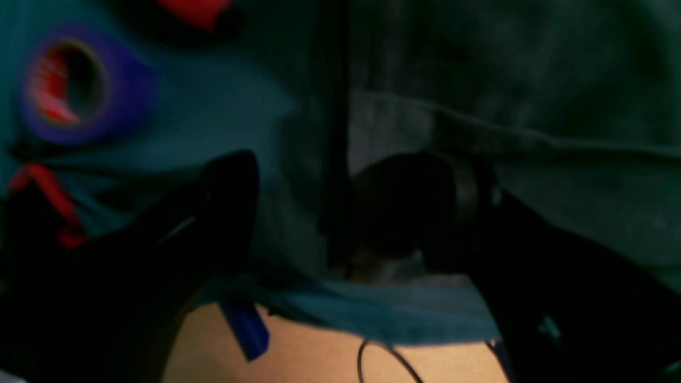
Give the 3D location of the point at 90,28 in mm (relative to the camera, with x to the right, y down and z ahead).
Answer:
(-104, -67, 115)

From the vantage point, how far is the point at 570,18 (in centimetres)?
11.7

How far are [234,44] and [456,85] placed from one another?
0.318 feet

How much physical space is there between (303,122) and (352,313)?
0.311ft

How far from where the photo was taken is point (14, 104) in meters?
0.134

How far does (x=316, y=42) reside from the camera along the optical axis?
0.123m

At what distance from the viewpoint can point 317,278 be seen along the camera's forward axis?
0.472 ft

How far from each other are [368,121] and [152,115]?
0.098m

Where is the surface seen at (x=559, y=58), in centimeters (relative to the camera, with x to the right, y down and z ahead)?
(8.9, -5.7, 12.0)

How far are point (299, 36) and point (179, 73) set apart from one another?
5.7 centimetres

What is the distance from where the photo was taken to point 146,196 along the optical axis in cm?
13.8

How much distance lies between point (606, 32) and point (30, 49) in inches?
9.99

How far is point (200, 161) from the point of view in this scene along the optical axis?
0.133 meters

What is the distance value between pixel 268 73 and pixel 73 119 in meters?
0.089

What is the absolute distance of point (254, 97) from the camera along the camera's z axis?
0.129 m

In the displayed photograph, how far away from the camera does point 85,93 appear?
12.9 cm

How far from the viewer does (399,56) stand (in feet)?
0.404

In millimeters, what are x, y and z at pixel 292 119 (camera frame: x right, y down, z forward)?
(-24, -34, 130)
